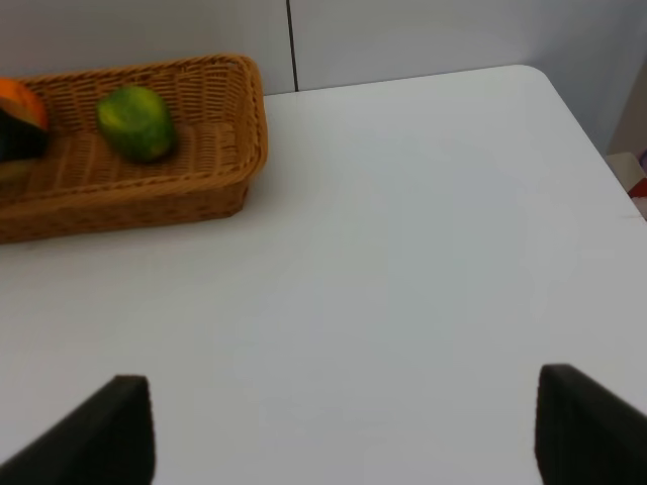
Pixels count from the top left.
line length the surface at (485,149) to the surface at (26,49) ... 455 millimeters
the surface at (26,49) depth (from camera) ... 602 millimeters
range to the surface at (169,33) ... 604 millimeters
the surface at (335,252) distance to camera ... 502 millimeters
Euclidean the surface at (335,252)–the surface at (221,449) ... 183 millimeters
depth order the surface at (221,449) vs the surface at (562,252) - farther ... the surface at (562,252)
